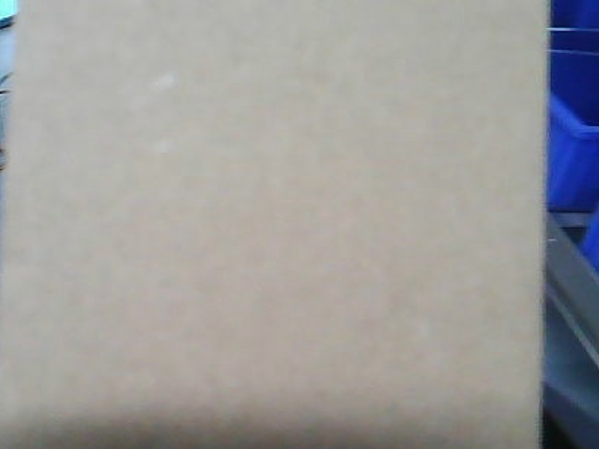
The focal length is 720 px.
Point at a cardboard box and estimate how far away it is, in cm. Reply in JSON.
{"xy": [267, 176], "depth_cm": 7.5}
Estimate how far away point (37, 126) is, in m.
0.075
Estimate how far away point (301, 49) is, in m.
0.076
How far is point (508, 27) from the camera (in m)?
0.077
